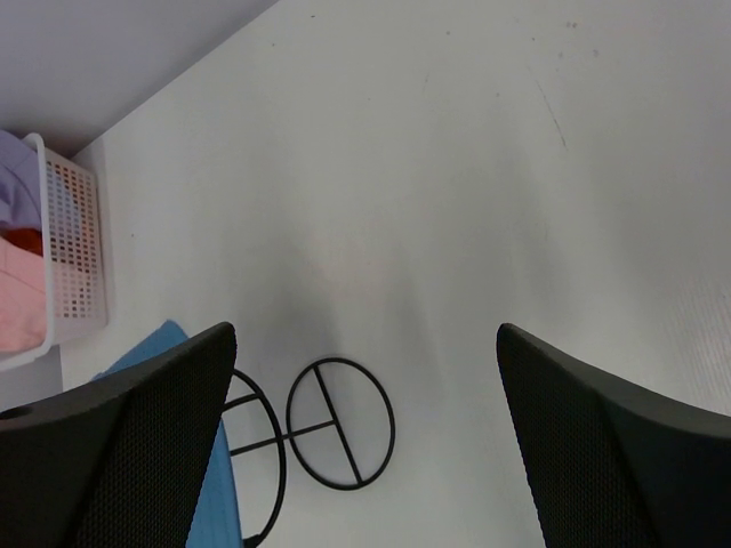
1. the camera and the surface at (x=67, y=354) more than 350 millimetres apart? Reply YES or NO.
YES
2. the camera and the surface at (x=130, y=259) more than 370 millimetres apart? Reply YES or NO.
YES
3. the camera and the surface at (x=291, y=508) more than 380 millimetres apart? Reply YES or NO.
YES
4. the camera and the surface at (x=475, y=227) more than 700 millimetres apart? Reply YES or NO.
NO
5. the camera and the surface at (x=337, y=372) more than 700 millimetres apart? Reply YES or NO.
NO
